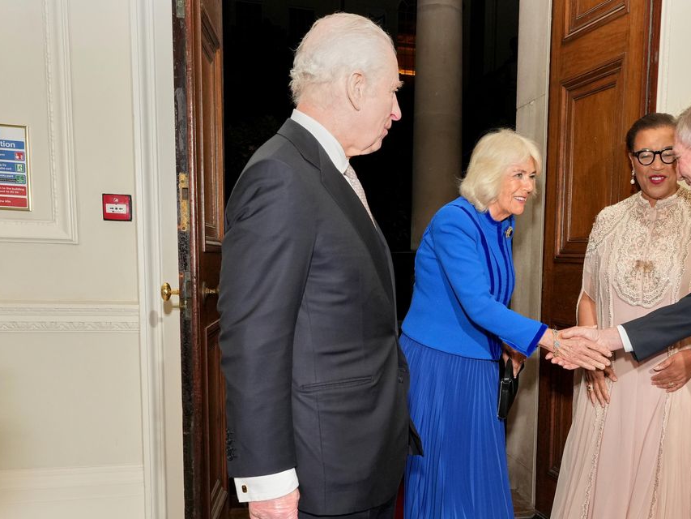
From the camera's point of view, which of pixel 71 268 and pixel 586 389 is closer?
pixel 586 389

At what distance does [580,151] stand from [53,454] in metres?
3.00

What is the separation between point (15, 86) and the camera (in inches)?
87.7

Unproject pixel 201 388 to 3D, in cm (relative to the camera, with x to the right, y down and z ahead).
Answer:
(-55, 49, 181)

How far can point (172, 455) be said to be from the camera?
230 centimetres

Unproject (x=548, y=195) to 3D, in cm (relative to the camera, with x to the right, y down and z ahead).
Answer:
(109, -34, 249)

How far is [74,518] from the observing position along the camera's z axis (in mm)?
2341

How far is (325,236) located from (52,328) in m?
1.98

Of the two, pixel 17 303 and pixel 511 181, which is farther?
pixel 17 303

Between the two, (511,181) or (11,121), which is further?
(11,121)

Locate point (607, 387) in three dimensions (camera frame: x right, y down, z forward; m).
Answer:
(1.03, 0.50, 1.82)

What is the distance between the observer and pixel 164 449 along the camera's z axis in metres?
2.29

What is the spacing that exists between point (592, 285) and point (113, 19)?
2.50m

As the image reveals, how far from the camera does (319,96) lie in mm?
1056

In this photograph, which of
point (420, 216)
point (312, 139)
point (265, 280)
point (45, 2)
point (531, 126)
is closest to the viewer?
point (265, 280)

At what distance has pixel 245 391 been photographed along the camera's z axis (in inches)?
35.2

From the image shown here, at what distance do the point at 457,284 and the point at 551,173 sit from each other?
1.13 m

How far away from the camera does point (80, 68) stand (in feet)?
7.42

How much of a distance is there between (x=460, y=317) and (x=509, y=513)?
0.81 meters

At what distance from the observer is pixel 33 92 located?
2245 mm

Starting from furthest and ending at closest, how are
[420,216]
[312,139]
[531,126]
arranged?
[420,216], [531,126], [312,139]

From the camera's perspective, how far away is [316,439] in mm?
975

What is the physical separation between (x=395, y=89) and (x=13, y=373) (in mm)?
2285
